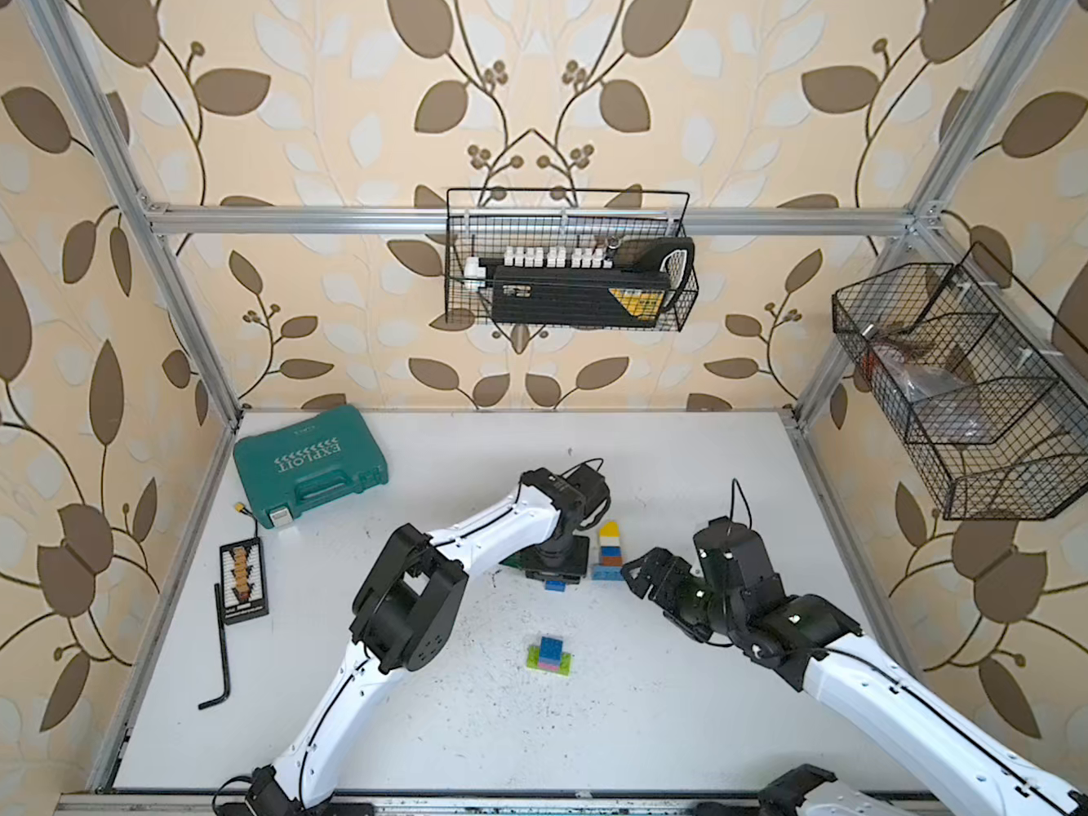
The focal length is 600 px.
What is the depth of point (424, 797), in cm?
78.9
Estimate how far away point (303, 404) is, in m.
1.26
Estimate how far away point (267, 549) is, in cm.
103.8
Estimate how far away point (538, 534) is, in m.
0.72
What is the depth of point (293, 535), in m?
1.05
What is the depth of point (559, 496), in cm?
73.5
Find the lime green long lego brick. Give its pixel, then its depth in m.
(566, 668), 0.894 m
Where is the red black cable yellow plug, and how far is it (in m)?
(256, 534), 1.036 m
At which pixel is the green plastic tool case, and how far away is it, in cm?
(293, 472), 107.3 cm
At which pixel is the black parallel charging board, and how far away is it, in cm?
(247, 581), 97.0 cm
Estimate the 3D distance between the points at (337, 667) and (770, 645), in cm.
43.2
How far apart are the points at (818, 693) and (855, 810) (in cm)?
15.4
